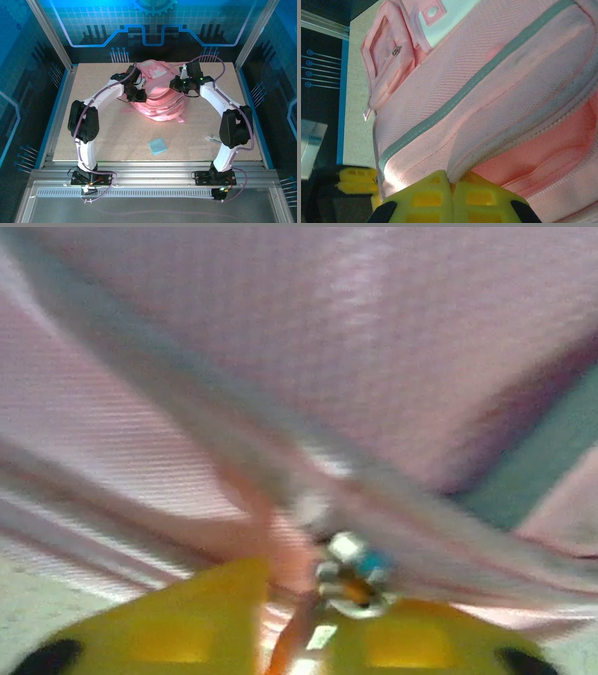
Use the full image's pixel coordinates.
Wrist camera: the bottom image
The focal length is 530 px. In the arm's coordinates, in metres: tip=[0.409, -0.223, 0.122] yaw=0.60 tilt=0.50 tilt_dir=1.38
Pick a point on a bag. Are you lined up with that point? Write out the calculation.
Bag: pixel (364, 272)
Going straight down, the gripper lands at: (285, 585)
Error right in the image ~ 0.003 m
Error up in the image ~ 0.052 m
Image right, in the arm's axes = (cos(yaw), sin(yaw)) = (cos(0.60), sin(0.60)) = (0.825, 0.565)
Image up, in the arm's axes = (-sin(yaw), cos(yaw)) = (-0.565, 0.825)
Move = error right * image right + error up * image up = 0.003 * (0.825, 0.565) + 0.052 * (-0.565, 0.825) = (-0.027, 0.045) m
Target = tip + move = (0.409, -0.223) + (-0.027, 0.045) = (0.382, -0.178) m
Distance to move = sqrt((-0.027)**2 + 0.045**2) = 0.052 m
Lined up (within 0.02 m)? 0.052 >= 0.02, so no
